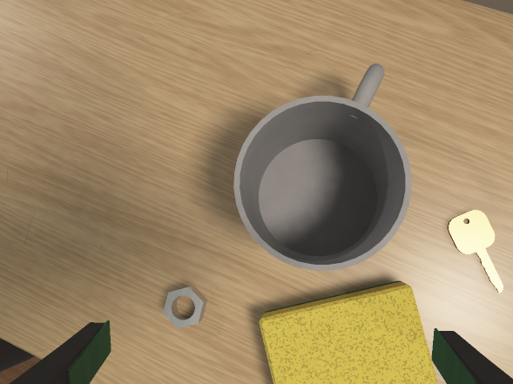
From the lens, the mug is about 32.4 centimetres away.
To point right at the sponge @ (347,348), the image-frame shift for the gripper is down.
Only counting the approach direction, the key is forward of the fingertip plane by 19.8 centimetres.
In its own frame, the gripper should go toward the mug by 3.7 centimetres right and 0.9 centimetres up.
Horizontally, the key is offset from the gripper to the right.
The off-center distance of the spot at pixel (354,219) from the gripper centerline is 5.7 centimetres right.
